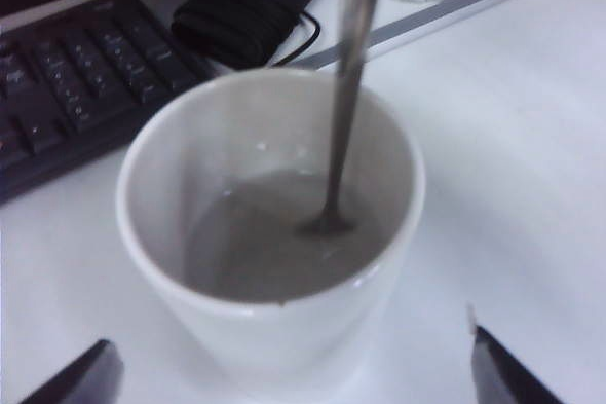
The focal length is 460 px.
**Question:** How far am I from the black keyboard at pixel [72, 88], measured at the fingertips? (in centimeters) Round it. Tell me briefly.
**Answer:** The gap is 26 cm.

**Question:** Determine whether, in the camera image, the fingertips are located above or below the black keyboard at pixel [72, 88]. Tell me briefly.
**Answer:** The fingertips appear below the black keyboard at pixel [72, 88] in the camera image.

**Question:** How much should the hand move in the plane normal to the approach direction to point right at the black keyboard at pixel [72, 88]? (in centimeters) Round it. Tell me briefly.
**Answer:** Move the gripper 15 cm left and 2 cm down.

